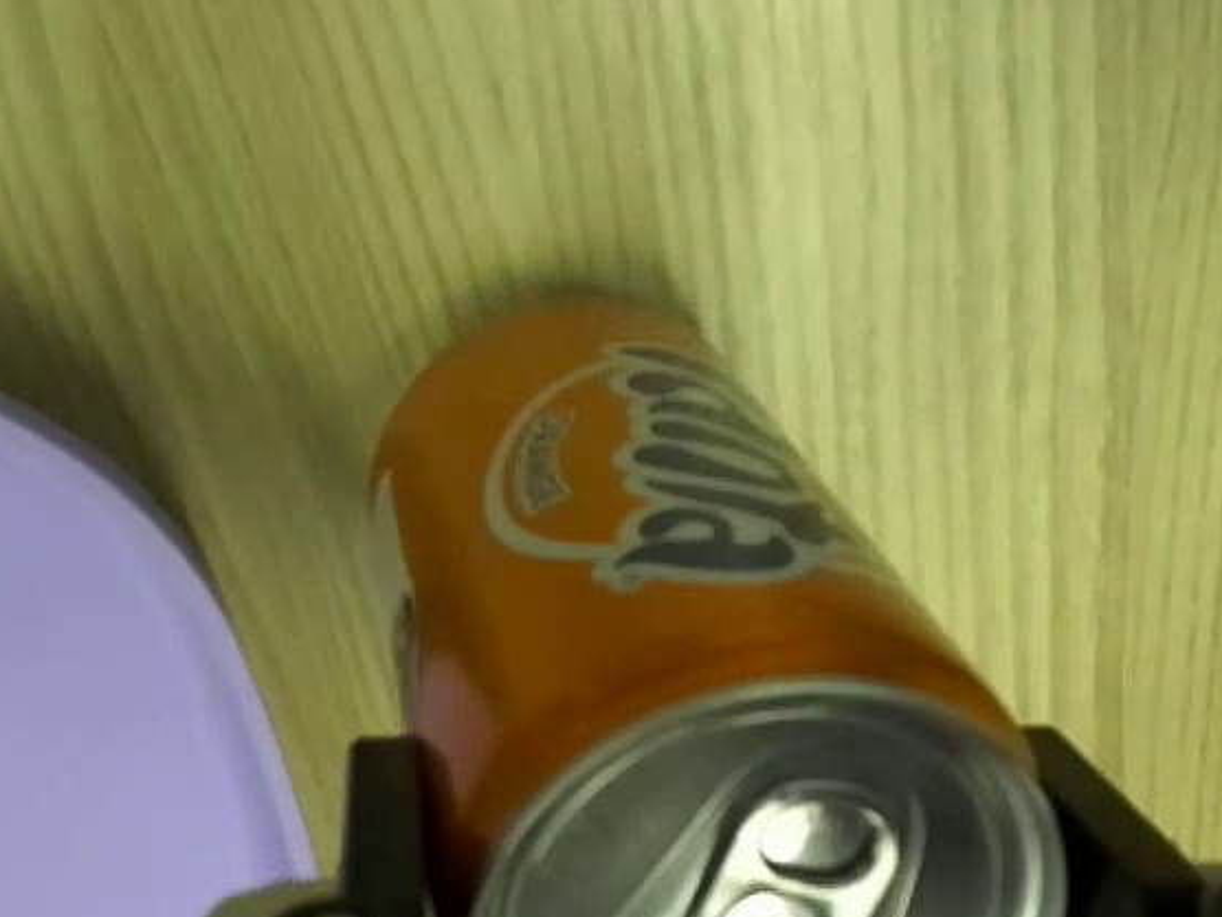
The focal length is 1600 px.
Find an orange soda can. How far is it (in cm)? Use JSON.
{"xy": [743, 869], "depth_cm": 14.4}
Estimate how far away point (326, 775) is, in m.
0.270
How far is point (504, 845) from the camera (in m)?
0.140
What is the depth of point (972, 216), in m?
0.230
